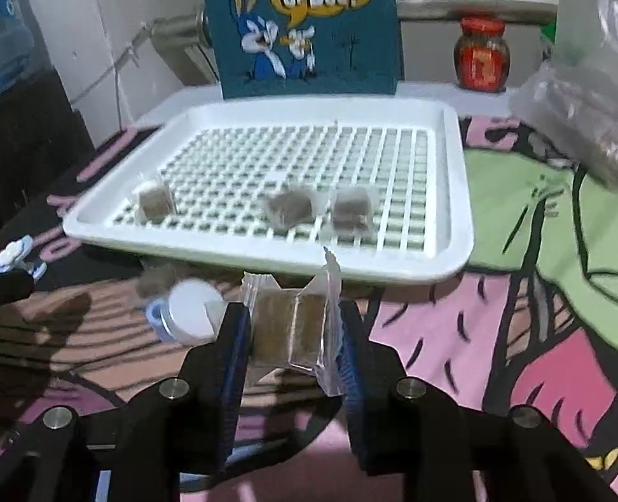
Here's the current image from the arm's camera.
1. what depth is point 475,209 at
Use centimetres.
29.0cm
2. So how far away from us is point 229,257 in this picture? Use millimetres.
231mm
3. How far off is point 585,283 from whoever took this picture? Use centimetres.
21.2cm
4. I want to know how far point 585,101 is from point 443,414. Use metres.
0.372m
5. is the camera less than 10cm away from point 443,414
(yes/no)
yes
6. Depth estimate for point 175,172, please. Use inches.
14.8in
